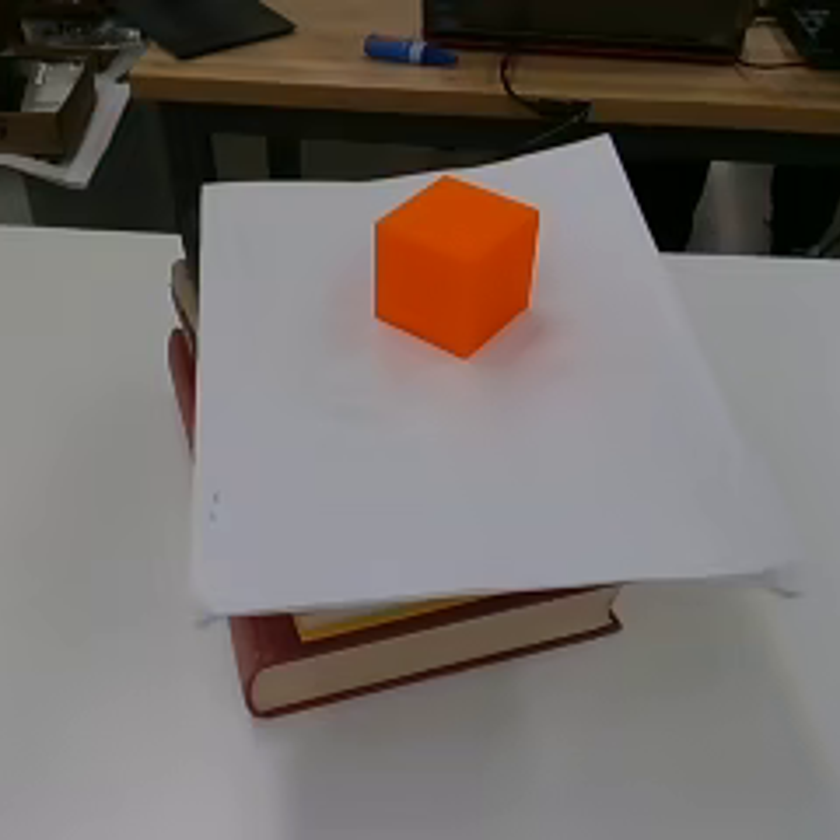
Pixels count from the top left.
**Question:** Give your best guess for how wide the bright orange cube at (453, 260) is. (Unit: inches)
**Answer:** 2.7 inches

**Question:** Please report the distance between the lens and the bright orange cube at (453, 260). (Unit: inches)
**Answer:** 16.9 inches

